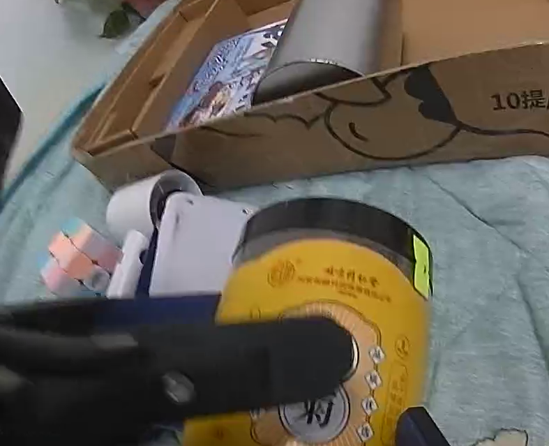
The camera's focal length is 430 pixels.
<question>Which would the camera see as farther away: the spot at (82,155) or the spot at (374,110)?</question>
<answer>spot at (82,155)</answer>
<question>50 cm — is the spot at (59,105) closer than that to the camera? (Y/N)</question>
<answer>N</answer>
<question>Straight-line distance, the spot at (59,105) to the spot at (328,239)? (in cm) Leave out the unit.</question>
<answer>101.2</answer>
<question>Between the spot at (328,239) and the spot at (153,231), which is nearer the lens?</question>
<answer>spot at (328,239)</answer>
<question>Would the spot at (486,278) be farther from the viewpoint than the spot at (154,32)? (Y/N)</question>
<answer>N</answer>
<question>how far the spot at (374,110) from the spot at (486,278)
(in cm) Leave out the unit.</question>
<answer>10.8</answer>
